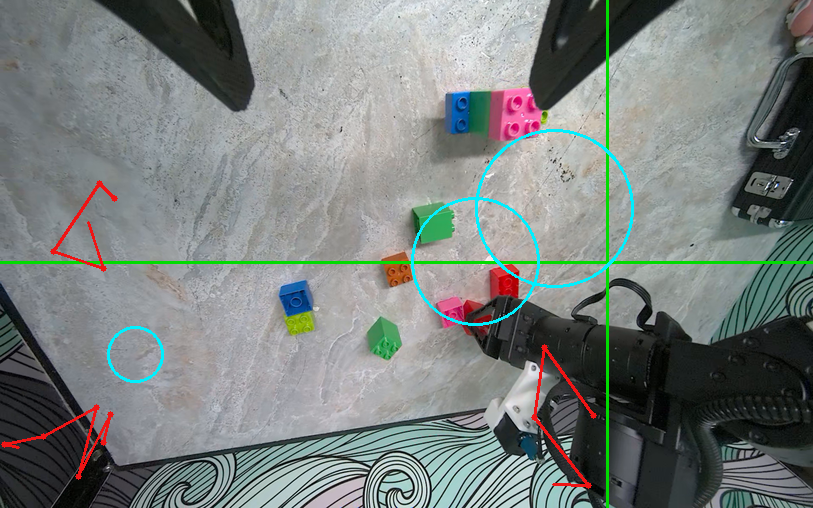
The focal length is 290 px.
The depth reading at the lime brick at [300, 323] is 0.377 meters.
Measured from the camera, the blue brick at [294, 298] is 0.357 meters away.
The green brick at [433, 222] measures 0.046 meters across.
